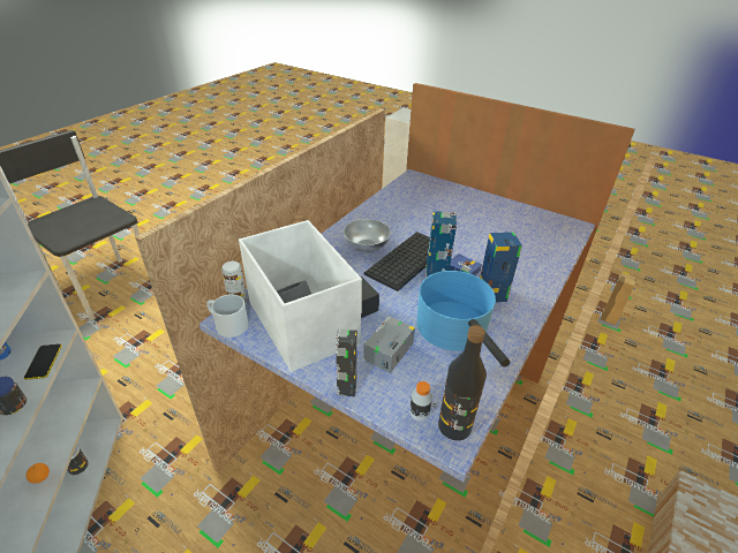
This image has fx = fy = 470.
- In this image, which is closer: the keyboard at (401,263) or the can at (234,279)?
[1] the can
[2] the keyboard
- 1
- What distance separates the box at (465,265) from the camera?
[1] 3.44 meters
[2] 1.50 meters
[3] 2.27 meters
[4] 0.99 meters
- 2
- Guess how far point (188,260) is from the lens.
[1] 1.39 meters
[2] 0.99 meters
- 1
